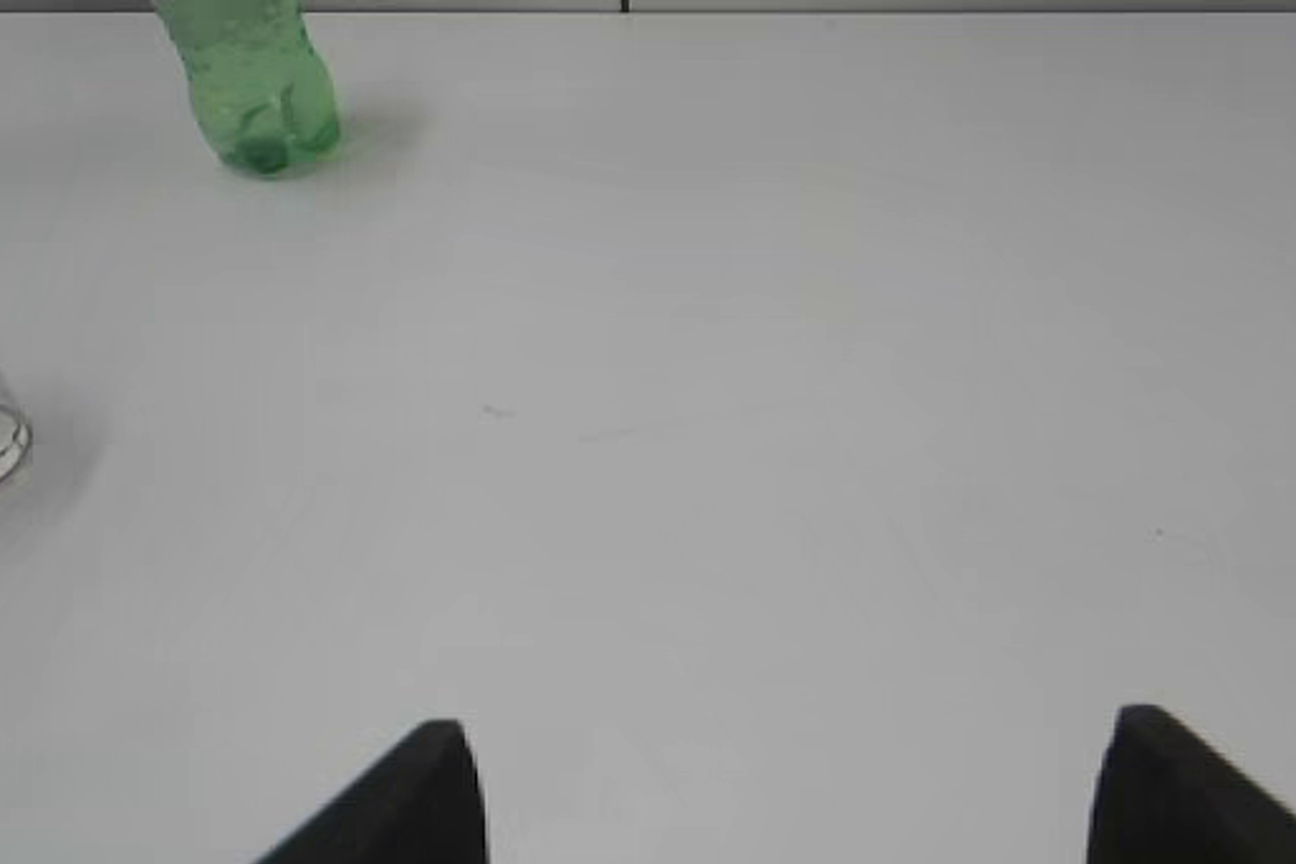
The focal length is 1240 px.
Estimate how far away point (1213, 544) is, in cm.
42.5
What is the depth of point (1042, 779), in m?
0.373
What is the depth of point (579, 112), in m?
0.578
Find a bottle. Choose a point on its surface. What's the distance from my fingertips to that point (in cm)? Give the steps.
Where the fingertips would meet: pixel (794, 820), depth ~ 12.1 cm
Bottle: pixel (258, 82), depth ~ 51.7 cm
Forward = object depth - fingertip depth = 51.7 - 12.1 = 39.6 cm
Right of the fingertips ~ -22.5 cm
Down from the fingertips ~ -22.3 cm
Distance = sqrt(forward**2 + right**2 + down**2) = sqrt(39.6**2 + (-22.5)**2 + (-22.3)**2) = 50.7 cm
